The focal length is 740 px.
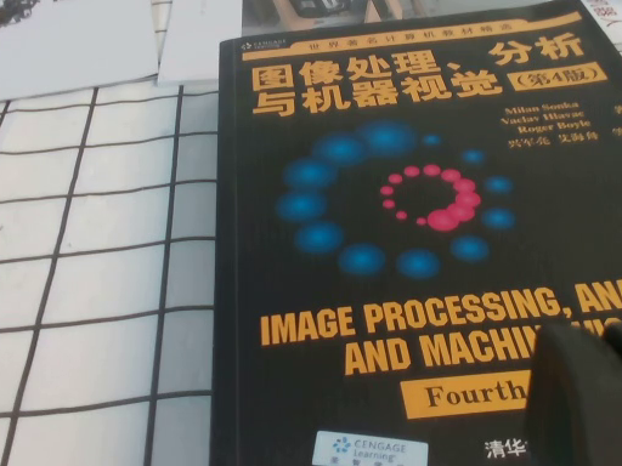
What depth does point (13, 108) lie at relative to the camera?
41.9 centimetres

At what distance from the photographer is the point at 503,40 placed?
1.203ft

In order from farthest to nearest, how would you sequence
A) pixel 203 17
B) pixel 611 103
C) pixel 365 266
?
1. pixel 203 17
2. pixel 611 103
3. pixel 365 266

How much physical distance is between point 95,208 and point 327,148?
11.7cm

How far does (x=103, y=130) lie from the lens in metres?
0.40

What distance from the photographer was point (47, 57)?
459 mm

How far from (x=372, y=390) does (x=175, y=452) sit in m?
0.07

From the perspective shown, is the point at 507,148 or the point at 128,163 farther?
the point at 128,163

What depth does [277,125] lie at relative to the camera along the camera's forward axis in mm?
328

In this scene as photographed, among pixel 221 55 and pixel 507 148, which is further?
pixel 221 55

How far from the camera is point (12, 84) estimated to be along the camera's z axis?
0.44 m

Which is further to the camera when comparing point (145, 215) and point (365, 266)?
point (145, 215)

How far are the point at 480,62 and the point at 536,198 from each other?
0.10 m

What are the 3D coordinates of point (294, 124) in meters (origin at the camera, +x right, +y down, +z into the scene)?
(-0.007, -0.048, 0.327)

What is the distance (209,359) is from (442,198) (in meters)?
0.11

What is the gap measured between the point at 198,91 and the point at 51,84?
0.296 feet

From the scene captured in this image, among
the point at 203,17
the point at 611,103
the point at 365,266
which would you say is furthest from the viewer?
the point at 203,17

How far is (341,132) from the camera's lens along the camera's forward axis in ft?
1.05

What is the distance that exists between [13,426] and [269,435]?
0.10 meters

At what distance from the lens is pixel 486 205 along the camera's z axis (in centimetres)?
27.7

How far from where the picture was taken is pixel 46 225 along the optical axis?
34.1 centimetres

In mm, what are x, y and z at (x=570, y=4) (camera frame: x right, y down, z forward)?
(135, -120, 387)

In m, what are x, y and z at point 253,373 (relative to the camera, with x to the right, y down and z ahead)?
(-0.018, 0.043, 0.228)
